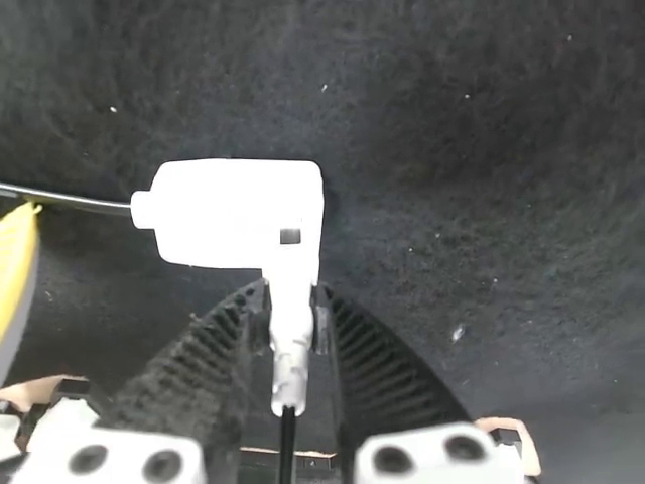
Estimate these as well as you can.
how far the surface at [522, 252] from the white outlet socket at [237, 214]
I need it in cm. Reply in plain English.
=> The real-world distance between the surface at [522, 252] and the white outlet socket at [237, 214] is approximately 10.2 cm.
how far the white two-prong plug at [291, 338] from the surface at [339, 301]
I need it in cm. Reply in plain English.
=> The real-world distance between the white two-prong plug at [291, 338] and the surface at [339, 301] is approximately 1.6 cm.
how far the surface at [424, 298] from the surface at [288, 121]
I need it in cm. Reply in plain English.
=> The real-world distance between the surface at [424, 298] and the surface at [288, 121] is approximately 8.9 cm.
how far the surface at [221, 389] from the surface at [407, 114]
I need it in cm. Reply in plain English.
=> The real-world distance between the surface at [221, 389] and the surface at [407, 114] is approximately 8.7 cm.
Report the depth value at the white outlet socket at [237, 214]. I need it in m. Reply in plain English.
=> The camera sees the white outlet socket at [237, 214] at a depth of 0.130 m.
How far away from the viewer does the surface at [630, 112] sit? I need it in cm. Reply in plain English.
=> The surface at [630, 112] sits 13.0 cm from the camera.
